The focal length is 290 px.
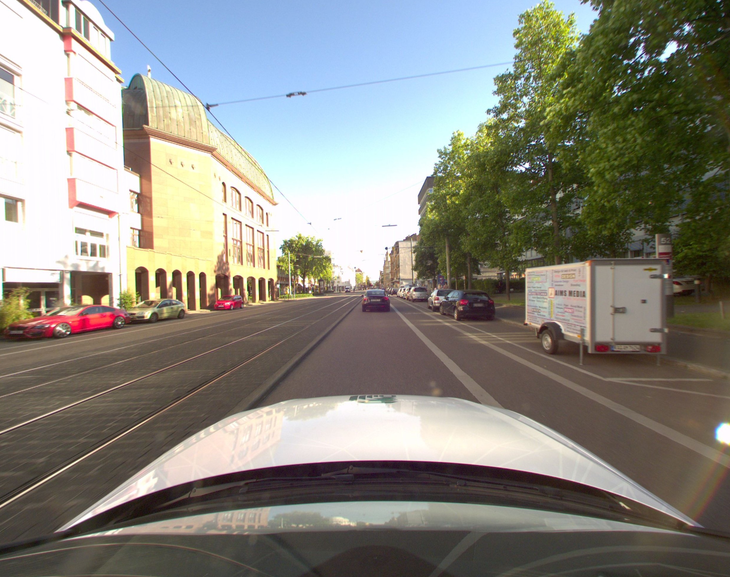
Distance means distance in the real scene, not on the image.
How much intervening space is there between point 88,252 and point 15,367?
42.6 ft

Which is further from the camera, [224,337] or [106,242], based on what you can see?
[106,242]

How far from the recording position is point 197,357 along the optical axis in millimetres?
6959

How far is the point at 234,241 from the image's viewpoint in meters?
34.8

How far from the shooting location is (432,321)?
13.4 m

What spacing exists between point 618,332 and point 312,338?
729 cm

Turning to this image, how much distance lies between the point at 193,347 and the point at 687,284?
2561cm

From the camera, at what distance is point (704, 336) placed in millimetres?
7070

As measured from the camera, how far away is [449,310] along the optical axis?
1483 centimetres

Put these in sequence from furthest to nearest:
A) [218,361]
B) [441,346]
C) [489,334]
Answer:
[489,334] > [441,346] > [218,361]

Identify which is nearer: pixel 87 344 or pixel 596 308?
pixel 596 308

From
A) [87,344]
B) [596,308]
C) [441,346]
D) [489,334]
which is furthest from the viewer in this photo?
[87,344]

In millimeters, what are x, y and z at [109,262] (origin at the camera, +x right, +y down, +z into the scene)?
(-15899, -1610, 18134)

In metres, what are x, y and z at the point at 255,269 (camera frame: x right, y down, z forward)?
(-15.16, -2.56, 40.31)

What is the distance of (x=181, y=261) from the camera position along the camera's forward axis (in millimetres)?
24839

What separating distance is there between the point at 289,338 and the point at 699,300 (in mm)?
20671

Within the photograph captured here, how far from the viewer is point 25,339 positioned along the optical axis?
12.1 meters

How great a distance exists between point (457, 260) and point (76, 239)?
29880 millimetres

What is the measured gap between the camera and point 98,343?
10912mm

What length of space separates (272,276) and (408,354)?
4333 centimetres

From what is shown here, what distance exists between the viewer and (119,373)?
5.65 metres

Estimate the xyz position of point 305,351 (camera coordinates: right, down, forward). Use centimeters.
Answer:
(-141, 149, 690)

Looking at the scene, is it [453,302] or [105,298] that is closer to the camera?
[453,302]
